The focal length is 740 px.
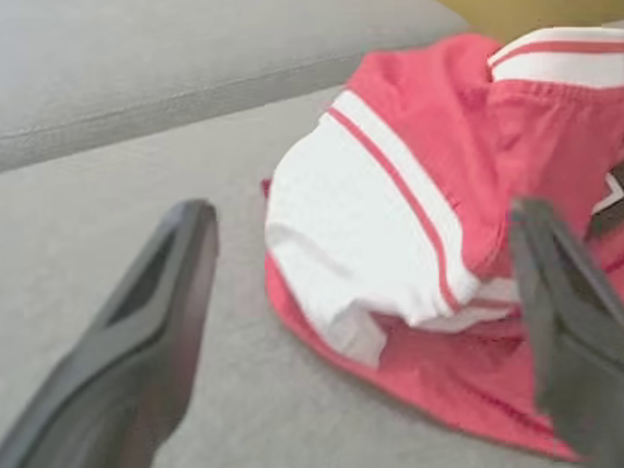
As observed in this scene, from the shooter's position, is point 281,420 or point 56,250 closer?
point 281,420

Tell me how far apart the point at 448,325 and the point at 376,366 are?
28mm

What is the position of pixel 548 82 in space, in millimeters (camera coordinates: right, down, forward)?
(68, -44, 206)

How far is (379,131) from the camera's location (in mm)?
268

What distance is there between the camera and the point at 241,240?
31.7 centimetres

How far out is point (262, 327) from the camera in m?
0.269

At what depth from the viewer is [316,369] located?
0.824 ft

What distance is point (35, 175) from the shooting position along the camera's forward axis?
40.2 centimetres

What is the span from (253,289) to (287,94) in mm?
394

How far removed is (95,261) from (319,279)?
4.39 inches

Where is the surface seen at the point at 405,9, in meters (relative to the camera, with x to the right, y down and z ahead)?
(0.100, -0.240, 0.766)

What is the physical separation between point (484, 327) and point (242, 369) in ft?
0.268

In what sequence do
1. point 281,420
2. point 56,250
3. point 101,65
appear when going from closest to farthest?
1. point 281,420
2. point 56,250
3. point 101,65

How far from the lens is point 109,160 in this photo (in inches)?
16.16

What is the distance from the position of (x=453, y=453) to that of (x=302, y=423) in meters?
0.046

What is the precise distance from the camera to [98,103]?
1.941 ft

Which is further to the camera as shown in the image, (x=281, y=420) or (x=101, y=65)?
(x=101, y=65)

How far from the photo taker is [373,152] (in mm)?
264

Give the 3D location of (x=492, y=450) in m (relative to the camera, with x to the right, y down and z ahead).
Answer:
(0.054, 0.064, 0.222)

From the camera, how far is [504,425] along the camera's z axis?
0.225m

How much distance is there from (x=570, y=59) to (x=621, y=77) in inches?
0.84

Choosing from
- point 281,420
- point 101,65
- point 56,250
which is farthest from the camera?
point 101,65
